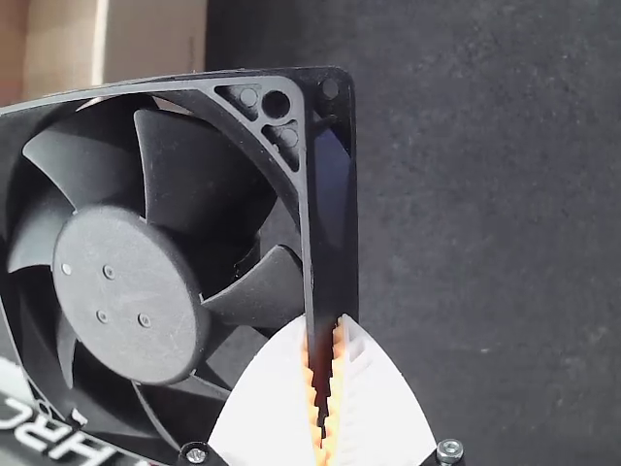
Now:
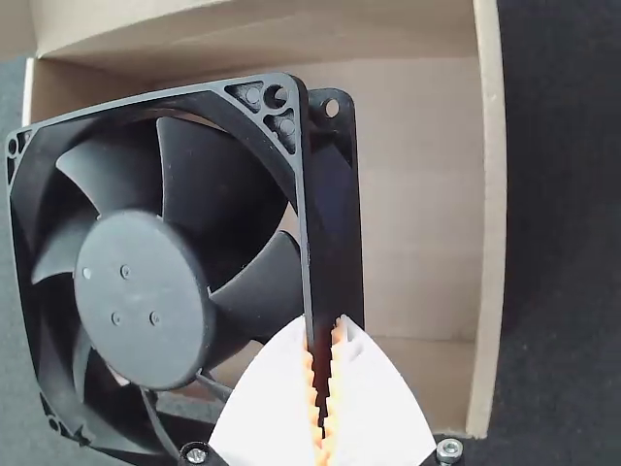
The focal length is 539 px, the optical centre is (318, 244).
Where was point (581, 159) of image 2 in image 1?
out of view
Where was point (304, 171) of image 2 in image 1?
moved
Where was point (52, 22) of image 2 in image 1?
out of view
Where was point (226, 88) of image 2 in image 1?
moved
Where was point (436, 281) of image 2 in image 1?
[168, 67]
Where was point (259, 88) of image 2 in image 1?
moved
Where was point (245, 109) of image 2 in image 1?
moved
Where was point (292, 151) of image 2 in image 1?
moved
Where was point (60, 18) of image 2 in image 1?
out of view
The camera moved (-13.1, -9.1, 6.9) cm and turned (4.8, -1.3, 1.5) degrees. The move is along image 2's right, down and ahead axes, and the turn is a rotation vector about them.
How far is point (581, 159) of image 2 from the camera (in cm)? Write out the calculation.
In image 1: out of view, so can't triangulate
Depth ≈ 19.8 cm
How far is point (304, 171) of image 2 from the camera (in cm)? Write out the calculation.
In image 1: it moved, so can't triangulate
Depth ≈ 12.5 cm
